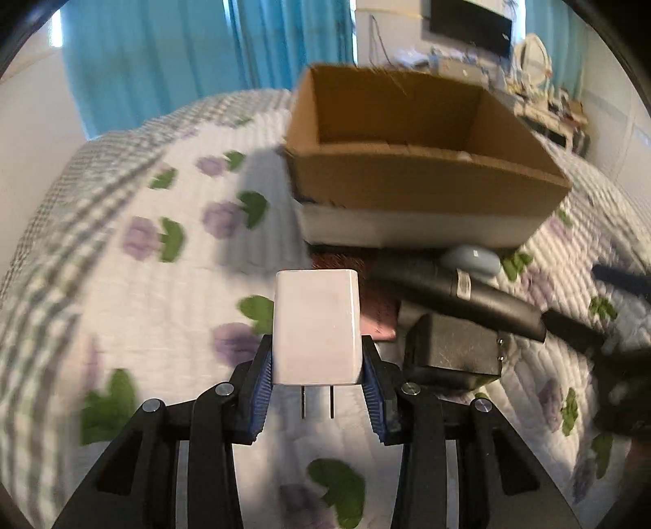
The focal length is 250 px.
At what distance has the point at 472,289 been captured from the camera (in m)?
0.140

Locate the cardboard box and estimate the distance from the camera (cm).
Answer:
[423, 179], 12.1 cm

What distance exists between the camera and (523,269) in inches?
7.31

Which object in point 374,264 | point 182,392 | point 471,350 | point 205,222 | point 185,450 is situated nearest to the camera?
point 185,450

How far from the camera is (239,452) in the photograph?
111mm

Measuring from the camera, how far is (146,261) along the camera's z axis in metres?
0.142

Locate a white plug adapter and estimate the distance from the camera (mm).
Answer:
(316, 325), 95 mm

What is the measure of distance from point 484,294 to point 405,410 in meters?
0.116

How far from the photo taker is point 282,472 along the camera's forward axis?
107 mm

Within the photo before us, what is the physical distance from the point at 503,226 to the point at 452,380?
11.9 centimetres

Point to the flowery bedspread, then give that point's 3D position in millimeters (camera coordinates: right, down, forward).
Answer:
[134, 293], at (-107, 8, 120)

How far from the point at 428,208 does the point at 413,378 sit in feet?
0.340

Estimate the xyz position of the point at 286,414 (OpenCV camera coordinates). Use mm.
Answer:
(-18, 80, 133)

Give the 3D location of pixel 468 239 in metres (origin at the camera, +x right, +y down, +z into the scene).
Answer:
(0.116, -0.030, 0.165)

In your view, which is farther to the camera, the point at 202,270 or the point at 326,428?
the point at 202,270

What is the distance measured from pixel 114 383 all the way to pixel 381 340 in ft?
0.535

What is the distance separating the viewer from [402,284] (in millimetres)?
154

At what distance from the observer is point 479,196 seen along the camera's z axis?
4.96 inches

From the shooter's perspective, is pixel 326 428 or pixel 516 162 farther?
pixel 516 162

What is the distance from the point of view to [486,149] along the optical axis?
0.216 m
